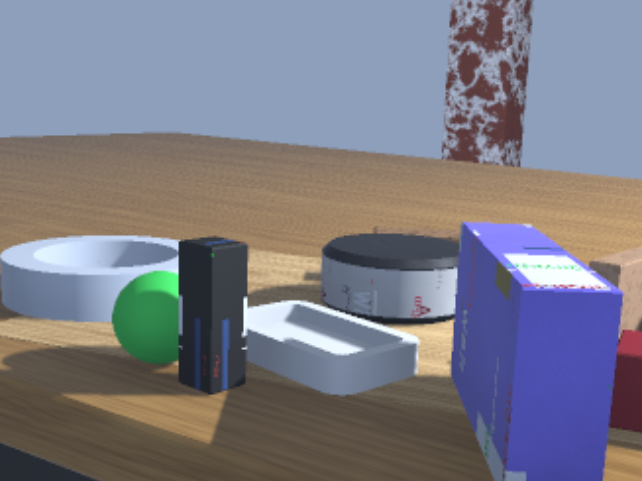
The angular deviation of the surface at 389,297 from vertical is 0°.
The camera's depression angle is 10°.
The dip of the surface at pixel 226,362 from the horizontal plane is 90°.
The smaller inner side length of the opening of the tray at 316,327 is 4 centimeters.
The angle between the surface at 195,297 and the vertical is 0°.
